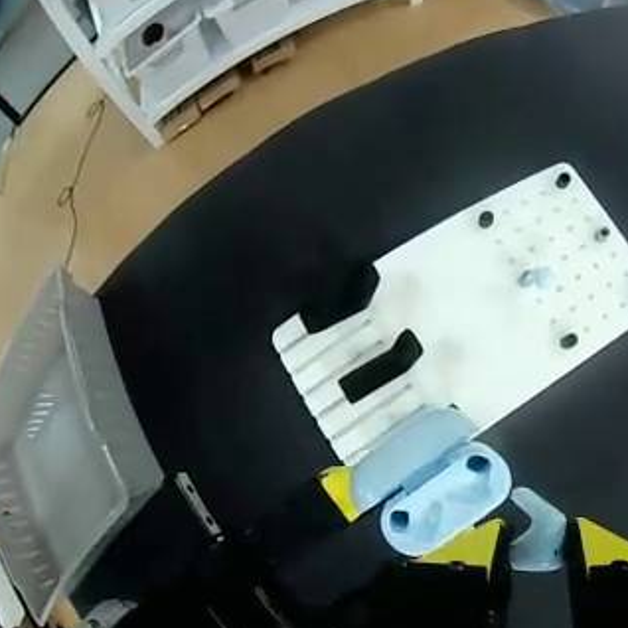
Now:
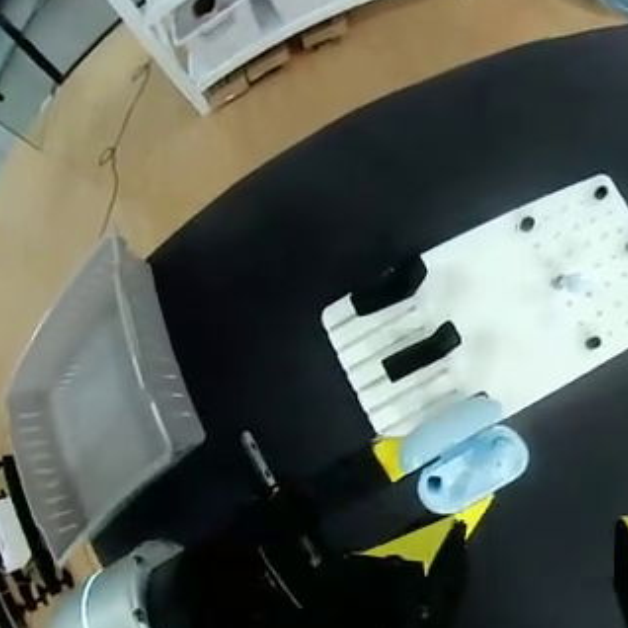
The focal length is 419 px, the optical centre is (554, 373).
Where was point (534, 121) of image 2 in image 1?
[486, 113]
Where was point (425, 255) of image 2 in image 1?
[378, 263]
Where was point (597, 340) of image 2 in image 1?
[573, 338]
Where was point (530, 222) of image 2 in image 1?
[489, 217]
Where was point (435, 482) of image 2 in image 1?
[400, 518]
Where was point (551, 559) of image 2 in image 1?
[547, 581]
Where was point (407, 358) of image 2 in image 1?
[366, 375]
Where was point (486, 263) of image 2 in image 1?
[444, 265]
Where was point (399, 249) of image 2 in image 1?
[350, 259]
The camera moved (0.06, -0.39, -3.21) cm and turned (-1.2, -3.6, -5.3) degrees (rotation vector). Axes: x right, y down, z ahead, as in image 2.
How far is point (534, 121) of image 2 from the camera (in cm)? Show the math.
Same point in image 1: (486, 113)
Lens distortion: too large to triangulate
Estimated depth ~ 36.6 cm
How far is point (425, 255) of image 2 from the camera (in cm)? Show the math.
Same point in image 1: (378, 263)
Lens distortion: too large to triangulate
Estimated depth ~ 33.7 cm
